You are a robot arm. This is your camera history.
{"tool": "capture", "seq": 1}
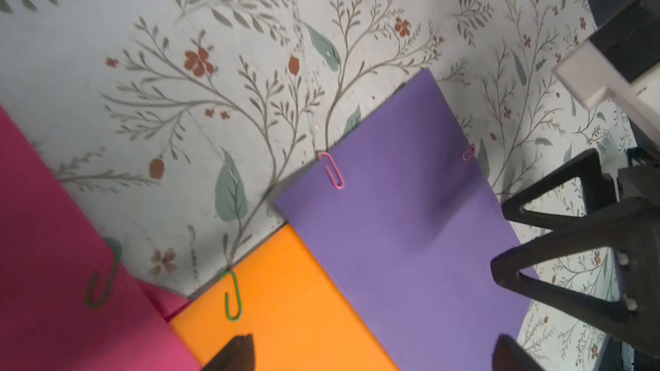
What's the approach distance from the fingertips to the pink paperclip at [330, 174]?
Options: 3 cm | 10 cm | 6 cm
10 cm
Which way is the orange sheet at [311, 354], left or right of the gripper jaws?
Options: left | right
left
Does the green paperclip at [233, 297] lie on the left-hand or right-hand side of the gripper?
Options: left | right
left
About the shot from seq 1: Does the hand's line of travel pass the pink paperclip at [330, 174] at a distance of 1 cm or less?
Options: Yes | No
No
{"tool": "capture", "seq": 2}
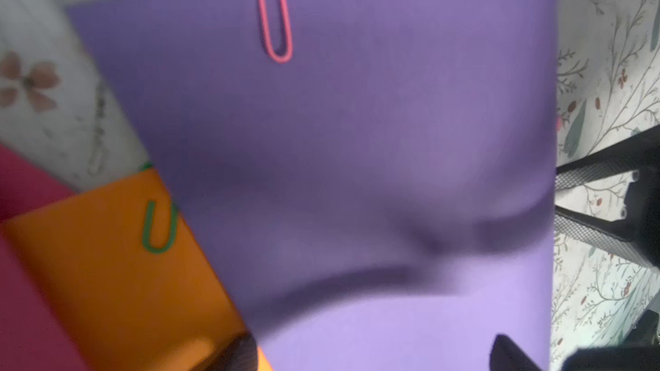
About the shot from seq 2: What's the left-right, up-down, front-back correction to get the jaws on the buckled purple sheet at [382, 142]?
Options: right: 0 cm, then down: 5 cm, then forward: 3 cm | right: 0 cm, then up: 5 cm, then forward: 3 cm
right: 0 cm, then up: 5 cm, then forward: 3 cm
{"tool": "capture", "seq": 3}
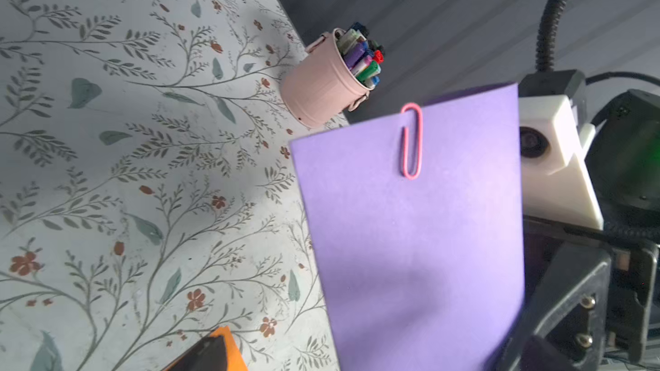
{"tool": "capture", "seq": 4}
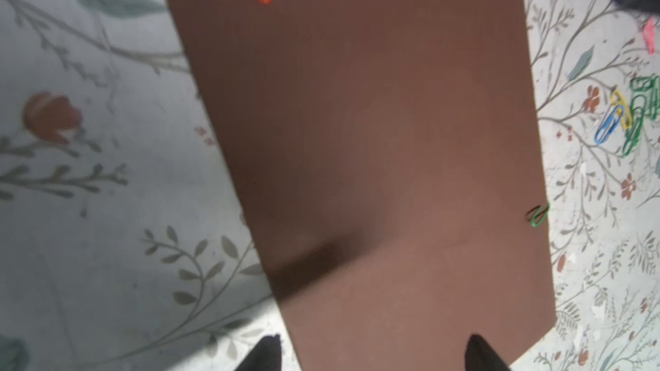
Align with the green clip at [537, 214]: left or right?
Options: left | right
right
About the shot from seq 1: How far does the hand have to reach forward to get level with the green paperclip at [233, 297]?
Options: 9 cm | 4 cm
4 cm
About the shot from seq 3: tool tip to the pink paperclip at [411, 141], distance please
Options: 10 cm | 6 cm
6 cm
